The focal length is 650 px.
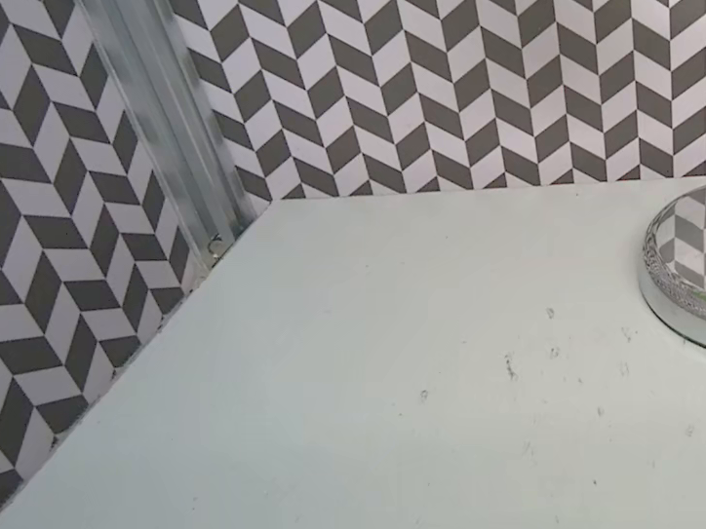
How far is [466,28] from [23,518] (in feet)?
1.073

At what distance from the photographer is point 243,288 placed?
0.449 meters

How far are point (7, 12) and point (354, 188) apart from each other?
0.215 m

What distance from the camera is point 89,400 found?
1.612 feet

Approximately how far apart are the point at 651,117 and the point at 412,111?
172 millimetres

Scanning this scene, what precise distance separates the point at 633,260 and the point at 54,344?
338 millimetres

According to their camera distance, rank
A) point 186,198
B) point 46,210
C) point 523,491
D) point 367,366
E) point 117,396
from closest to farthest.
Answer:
1. point 523,491
2. point 367,366
3. point 117,396
4. point 46,210
5. point 186,198

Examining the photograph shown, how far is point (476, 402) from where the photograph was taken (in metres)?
0.309

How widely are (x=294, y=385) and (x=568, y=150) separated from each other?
239 mm

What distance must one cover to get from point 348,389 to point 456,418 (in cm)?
6.1

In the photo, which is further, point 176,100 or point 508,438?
point 176,100

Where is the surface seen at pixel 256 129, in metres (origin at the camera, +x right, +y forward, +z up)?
(-0.063, 0.529, 0.094)

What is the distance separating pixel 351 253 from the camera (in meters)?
0.445

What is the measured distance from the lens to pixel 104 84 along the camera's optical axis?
505 mm

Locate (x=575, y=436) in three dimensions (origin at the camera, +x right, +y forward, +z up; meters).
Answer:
(0.093, 0.276, -0.071)

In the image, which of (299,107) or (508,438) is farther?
(299,107)

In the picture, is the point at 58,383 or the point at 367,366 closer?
the point at 367,366

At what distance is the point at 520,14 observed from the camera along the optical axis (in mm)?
420

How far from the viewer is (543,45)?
16.71 inches

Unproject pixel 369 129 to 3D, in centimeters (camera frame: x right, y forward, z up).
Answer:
(1.3, 49.9, 9.2)

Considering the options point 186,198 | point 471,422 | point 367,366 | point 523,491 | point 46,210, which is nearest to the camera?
point 523,491

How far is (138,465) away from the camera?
13.71 inches

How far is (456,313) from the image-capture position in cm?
36.6
